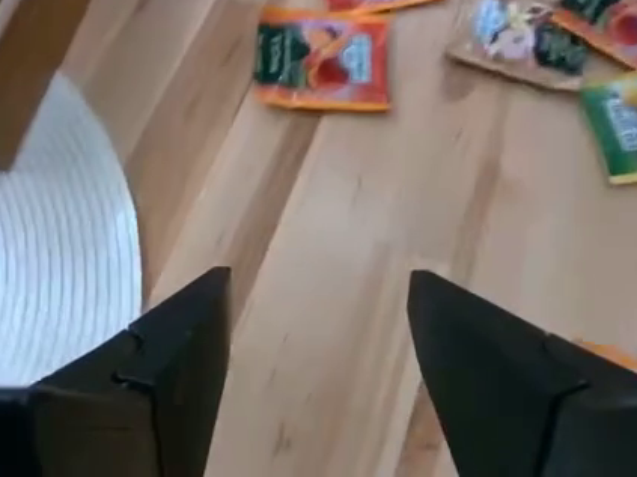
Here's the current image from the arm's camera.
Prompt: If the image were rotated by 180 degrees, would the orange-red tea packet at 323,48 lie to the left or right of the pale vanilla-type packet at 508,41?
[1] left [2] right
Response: 2

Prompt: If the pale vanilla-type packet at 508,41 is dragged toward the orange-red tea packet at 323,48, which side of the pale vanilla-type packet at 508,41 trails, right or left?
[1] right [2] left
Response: 1

